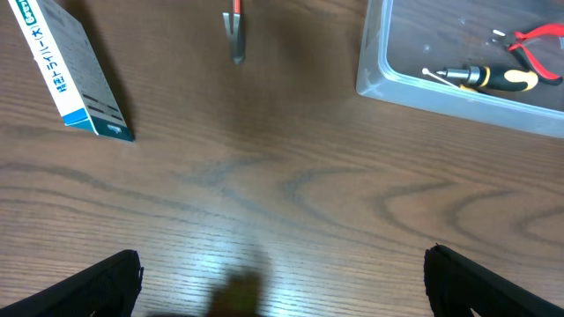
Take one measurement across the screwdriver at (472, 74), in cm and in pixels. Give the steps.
Physical span ≈ 12.2 cm
Endpoints: (437, 71), (537, 82)
Apparent span = √((537 - 437)² + (82 - 71)²) = 101 px
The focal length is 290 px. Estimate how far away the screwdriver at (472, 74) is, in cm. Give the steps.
Depth = focal length · physical span / apparent span = 290 · 12.2 / 101 = 35.0 cm
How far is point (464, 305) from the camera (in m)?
0.07
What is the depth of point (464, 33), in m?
0.37
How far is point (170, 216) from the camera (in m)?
0.31
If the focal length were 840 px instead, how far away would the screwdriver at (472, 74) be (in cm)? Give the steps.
Depth = focal length · physical span / apparent span = 840 · 12.2 / 101 = 101.5 cm
